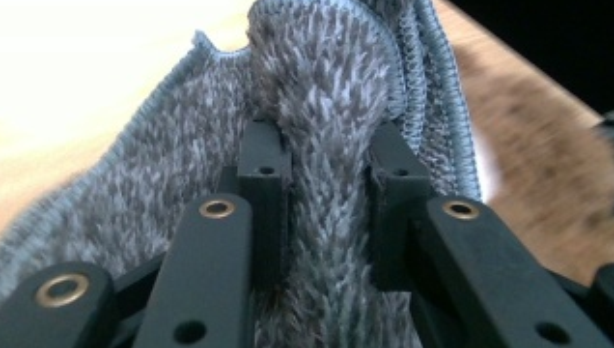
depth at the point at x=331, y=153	9.1 centimeters
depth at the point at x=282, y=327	8.8 centimeters
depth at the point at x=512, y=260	6.3 centimeters
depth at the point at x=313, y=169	9.0 centimeters
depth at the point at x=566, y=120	44.4 centimeters
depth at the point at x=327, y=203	8.8 centimeters
